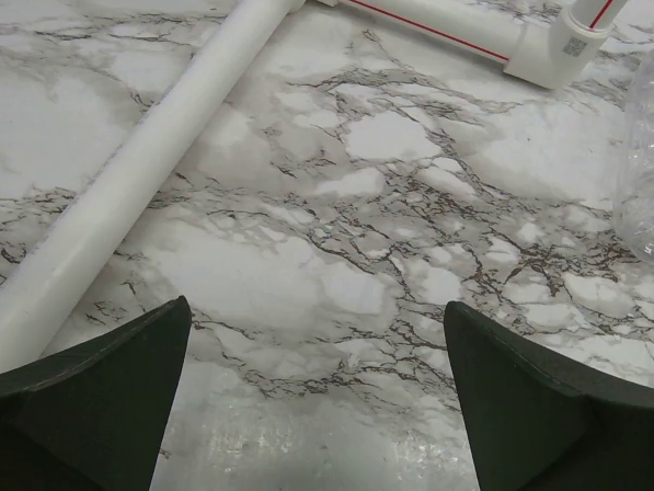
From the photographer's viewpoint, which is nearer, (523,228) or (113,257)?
(113,257)

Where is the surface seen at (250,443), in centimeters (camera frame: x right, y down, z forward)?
(-3.1, 7.9, 16.9)

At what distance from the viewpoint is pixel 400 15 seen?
29.6 centimetres

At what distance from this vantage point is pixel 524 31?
0.29 m

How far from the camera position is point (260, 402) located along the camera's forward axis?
0.18 m

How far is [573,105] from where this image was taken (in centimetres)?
30.2

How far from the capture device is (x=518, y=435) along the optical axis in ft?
0.29

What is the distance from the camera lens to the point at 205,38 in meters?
0.28

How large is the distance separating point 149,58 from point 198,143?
0.07 m

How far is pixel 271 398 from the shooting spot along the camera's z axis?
178 mm

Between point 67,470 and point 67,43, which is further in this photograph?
point 67,43

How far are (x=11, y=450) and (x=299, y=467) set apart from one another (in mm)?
120

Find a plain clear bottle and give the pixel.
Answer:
(652,153)

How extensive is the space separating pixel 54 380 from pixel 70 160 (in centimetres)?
17.4

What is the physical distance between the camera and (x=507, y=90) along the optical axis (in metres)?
0.30

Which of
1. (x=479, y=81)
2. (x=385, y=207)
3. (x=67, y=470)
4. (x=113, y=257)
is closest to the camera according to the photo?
(x=67, y=470)

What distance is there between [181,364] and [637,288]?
240mm

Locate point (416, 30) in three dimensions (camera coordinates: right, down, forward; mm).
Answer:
(66, -158, 317)
